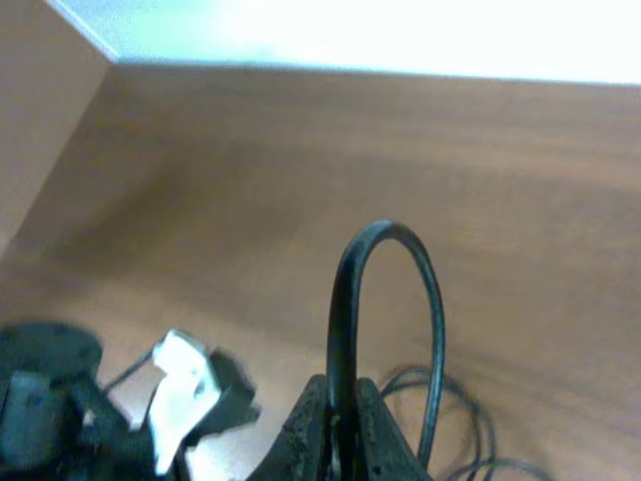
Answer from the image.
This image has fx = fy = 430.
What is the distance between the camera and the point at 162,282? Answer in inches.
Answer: 26.0 in
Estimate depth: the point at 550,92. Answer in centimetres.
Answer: 54.0 cm
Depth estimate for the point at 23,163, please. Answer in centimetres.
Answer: 81.5 cm
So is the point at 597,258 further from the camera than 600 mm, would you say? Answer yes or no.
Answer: No
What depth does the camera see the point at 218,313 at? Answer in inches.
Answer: 23.8 in
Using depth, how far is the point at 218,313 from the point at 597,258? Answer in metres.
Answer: 0.472 m
